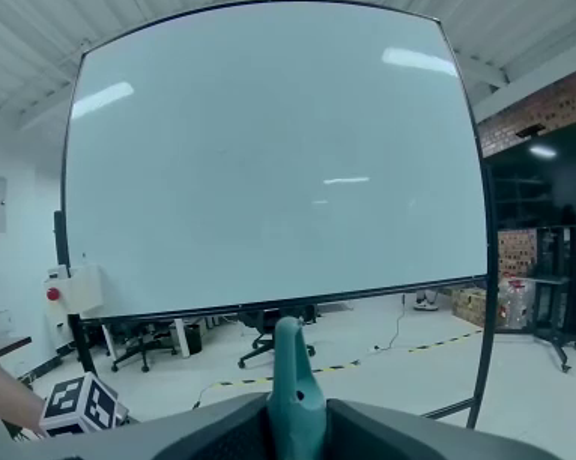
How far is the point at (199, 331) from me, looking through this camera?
around 208.6 cm
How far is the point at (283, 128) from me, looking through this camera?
around 51.9 cm
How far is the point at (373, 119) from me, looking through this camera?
around 52.7 cm
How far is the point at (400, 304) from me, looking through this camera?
around 286.6 cm
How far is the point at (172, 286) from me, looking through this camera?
around 48.7 cm
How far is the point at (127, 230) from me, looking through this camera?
around 49.4 cm
